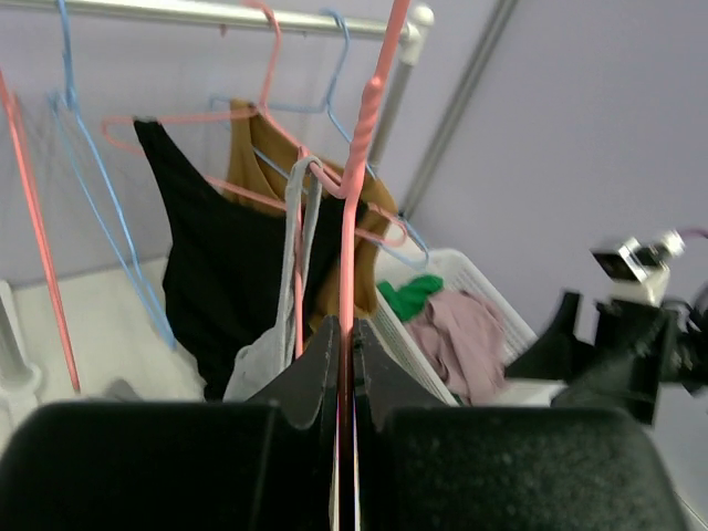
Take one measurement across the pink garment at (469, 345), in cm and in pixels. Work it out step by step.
Physical size: about 20.7 cm
Opposite edges: (435, 294), (499, 388)
Size in the image = sqrt((499 - 435)^2 + (388 - 294)^2) = 114 px
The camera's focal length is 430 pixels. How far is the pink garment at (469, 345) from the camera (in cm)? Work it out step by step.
Distance from the camera = focal length * physical size / size in the image = 430 * 20.7 / 114 = 78.1 cm
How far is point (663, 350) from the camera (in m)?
0.358
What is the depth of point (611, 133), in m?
0.744
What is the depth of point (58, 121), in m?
0.538
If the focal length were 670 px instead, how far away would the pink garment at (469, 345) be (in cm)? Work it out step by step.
Distance from the camera = focal length * physical size / size in the image = 670 * 20.7 / 114 = 121.7 cm
